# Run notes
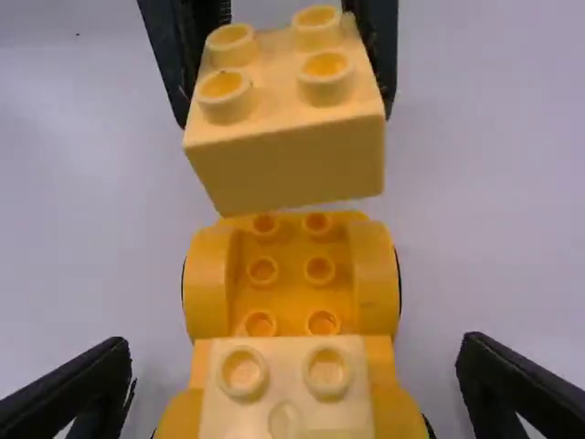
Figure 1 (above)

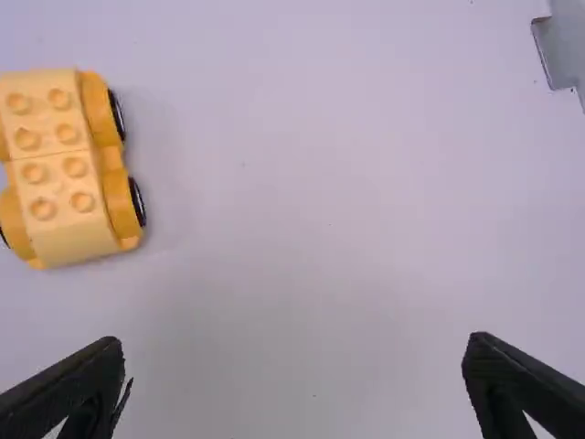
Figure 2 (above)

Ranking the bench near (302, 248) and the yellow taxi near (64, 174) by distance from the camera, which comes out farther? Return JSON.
{"estimate": "bench"}
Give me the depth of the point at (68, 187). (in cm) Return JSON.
{"estimate_cm": 15.8}
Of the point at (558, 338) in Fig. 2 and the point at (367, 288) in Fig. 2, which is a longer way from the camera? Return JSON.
{"estimate": "point at (558, 338) in Fig. 2"}
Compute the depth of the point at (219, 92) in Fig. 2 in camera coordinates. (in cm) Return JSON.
{"estimate_cm": 22.3}
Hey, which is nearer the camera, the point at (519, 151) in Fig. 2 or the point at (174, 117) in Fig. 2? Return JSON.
{"estimate": "point at (174, 117) in Fig. 2"}
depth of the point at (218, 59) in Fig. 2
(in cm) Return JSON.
{"estimate_cm": 22.4}
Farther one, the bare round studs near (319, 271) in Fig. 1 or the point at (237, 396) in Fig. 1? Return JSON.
{"estimate": "bare round studs near (319, 271) in Fig. 1"}
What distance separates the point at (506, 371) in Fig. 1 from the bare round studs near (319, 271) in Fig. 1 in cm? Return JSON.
{"estimate_cm": 4.8}
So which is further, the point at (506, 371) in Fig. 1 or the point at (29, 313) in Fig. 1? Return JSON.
{"estimate": "point at (29, 313) in Fig. 1"}
